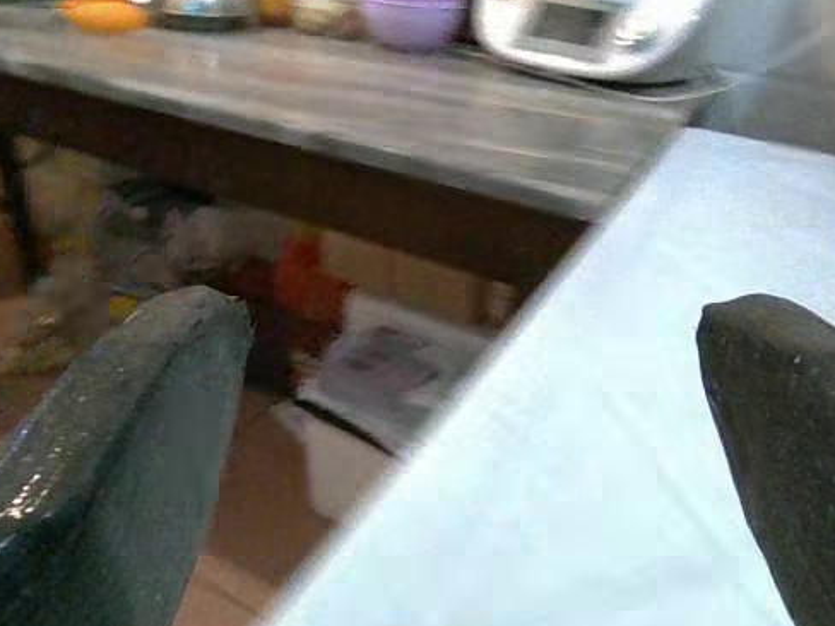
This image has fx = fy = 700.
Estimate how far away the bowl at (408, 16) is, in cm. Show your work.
Physical span ≈ 12.9 cm
Opposite edges: (365, 16), (462, 16)
Apparent span = 462 - 365 = 97 px
Depth = focal length × physical span / apparent span = 700 × 12.9 / 97 = 93.1 cm
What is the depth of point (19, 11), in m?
0.885
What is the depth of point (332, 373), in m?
1.028
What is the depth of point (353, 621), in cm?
16.0
